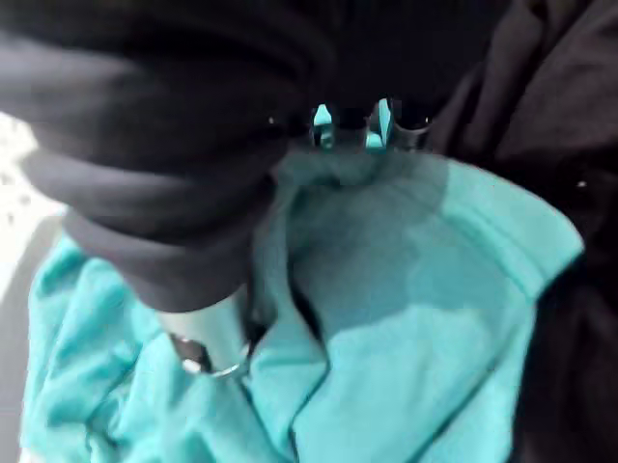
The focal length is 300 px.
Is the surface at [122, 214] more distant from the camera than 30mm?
yes

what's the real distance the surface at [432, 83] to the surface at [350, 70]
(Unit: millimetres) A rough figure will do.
27mm

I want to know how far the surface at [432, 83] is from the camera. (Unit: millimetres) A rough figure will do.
83mm

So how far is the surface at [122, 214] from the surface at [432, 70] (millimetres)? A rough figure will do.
82mm

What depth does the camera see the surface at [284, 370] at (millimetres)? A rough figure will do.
90mm

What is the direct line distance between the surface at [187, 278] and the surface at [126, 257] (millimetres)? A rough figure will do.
14mm

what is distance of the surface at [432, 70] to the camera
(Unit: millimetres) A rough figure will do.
79mm

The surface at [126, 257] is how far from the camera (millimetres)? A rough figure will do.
65mm

